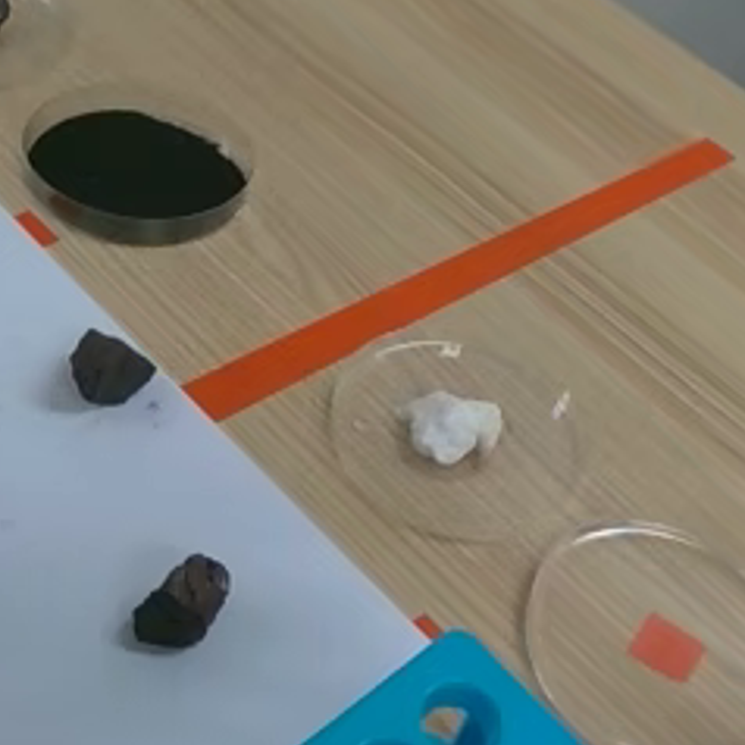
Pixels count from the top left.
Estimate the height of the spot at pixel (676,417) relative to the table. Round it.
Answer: 0.00 m
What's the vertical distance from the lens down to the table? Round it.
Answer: 0.32 m
